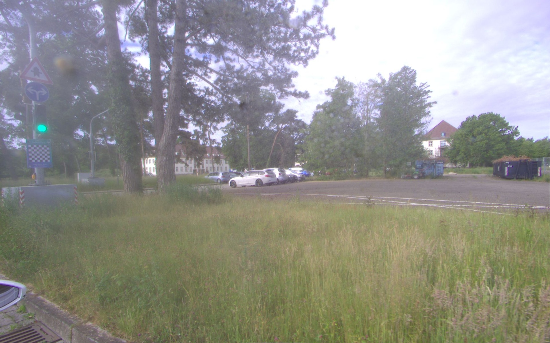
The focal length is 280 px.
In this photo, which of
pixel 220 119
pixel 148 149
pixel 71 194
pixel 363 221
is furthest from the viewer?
pixel 148 149

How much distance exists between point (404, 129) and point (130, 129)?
951 inches

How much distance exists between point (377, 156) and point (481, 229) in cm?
2822

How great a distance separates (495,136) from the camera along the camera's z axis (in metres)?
76.6

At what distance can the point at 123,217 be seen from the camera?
22.4 ft

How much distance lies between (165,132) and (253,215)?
720cm

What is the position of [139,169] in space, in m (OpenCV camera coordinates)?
(-5.69, -0.28, 11.80)

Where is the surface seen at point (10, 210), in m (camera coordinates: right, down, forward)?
(-6.39, 0.79, 6.79)

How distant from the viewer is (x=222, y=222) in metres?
6.04

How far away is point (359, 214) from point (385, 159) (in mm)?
24069

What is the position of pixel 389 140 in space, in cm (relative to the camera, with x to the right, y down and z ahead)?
(997, -307, 2463)

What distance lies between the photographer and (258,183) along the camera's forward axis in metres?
24.3

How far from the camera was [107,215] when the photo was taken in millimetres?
7693

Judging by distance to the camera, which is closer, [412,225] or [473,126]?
[412,225]

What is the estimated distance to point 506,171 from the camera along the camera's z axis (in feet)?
80.2

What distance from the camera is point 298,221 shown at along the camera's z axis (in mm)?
5815

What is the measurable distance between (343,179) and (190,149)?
2068cm

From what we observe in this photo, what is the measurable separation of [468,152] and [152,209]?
79511 mm

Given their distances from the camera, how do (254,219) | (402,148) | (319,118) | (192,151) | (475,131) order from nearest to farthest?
(254,219), (319,118), (402,148), (192,151), (475,131)

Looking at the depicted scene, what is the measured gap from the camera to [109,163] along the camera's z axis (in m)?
71.4

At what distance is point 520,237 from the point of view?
3.78 m

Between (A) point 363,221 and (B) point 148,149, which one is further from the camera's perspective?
(B) point 148,149

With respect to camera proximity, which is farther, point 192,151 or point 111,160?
point 111,160
